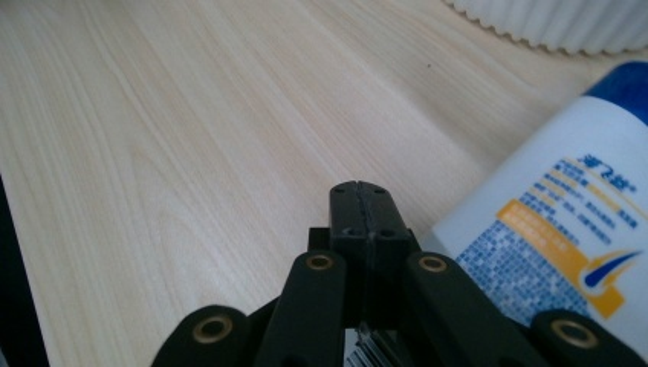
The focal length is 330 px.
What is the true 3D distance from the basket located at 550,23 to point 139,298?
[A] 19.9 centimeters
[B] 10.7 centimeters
A
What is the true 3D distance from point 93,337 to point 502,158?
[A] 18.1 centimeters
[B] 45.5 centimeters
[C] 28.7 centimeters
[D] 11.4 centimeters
A
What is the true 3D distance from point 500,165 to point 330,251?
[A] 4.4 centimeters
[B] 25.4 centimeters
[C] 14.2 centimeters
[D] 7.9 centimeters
D
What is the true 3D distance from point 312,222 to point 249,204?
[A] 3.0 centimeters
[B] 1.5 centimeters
A
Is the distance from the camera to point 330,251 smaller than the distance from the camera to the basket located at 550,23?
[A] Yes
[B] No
A
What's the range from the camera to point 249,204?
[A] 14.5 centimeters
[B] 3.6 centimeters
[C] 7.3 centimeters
A
